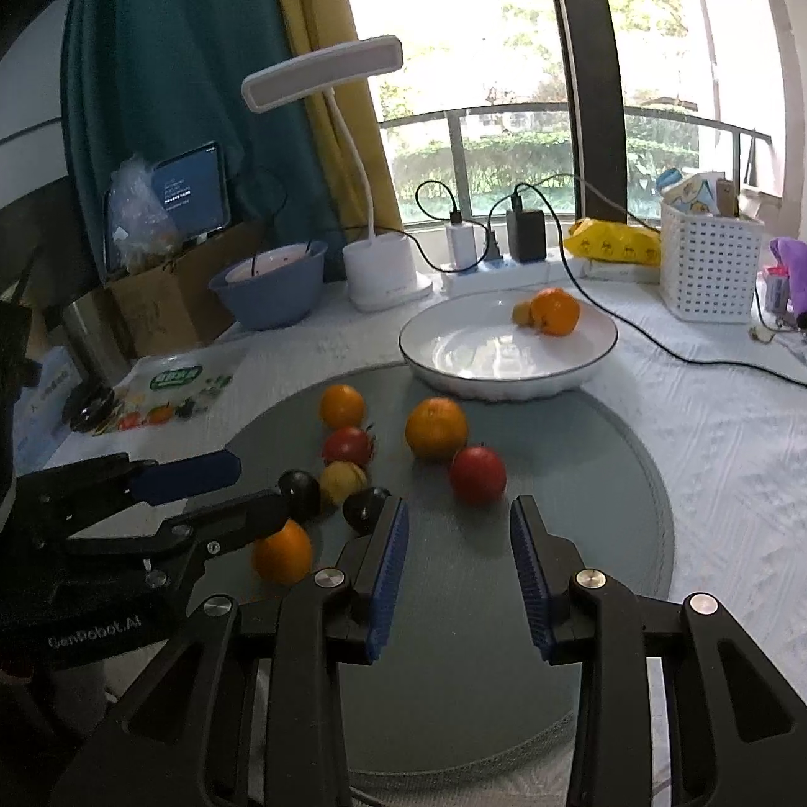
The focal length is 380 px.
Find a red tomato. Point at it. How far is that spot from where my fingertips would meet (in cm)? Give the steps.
Where the fingertips would meet: at (460, 512), depth ~ 12.9 cm
Red tomato: at (478, 475), depth ~ 19.3 cm
Forward = object depth - fingertip depth = 19.3 - 12.9 = 6.4 cm
Right of the fingertips ~ 0.9 cm
Down from the fingertips ~ -0.1 cm
Distance = sqrt(forward**2 + right**2 + down**2) = sqrt(6.4**2 + 0.9**2 + (-0.1)**2) = 6.5 cm
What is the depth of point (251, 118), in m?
0.416
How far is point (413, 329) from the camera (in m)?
0.329
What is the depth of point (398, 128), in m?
1.626
